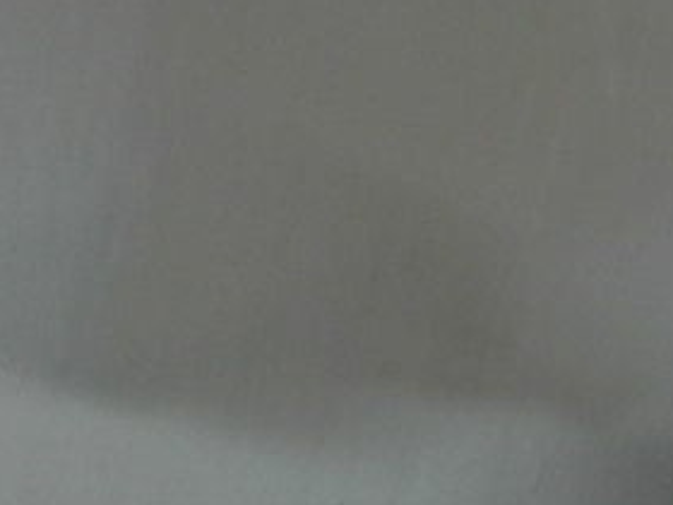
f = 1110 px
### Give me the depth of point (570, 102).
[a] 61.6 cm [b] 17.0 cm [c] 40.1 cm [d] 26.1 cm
[d]

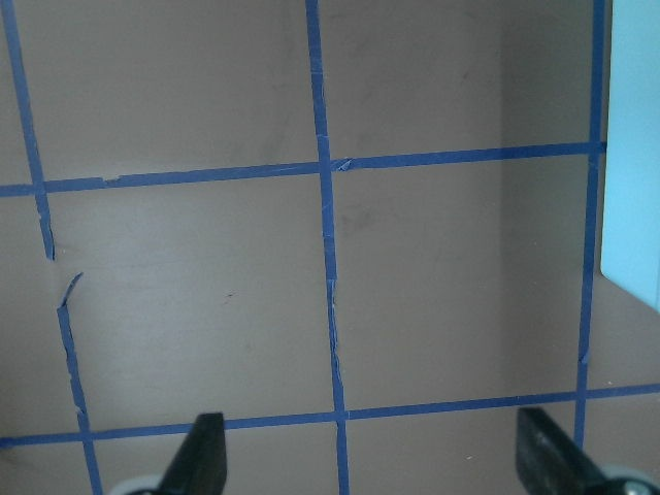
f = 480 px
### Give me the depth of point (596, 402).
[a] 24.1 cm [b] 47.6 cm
[b]

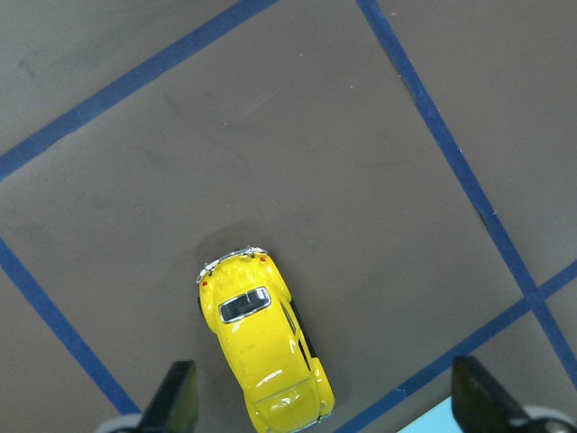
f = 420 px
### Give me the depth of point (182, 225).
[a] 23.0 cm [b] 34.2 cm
[a]

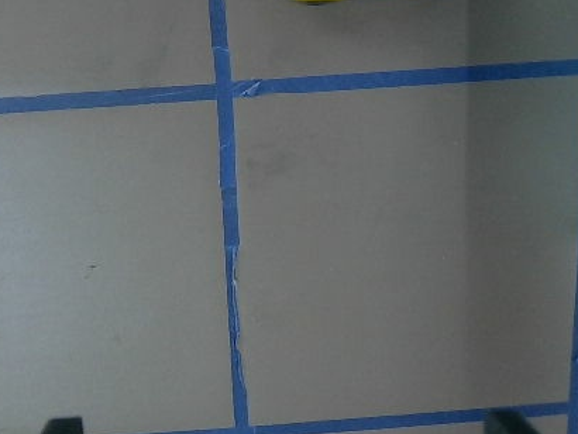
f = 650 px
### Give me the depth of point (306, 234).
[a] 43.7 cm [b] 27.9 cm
[a]

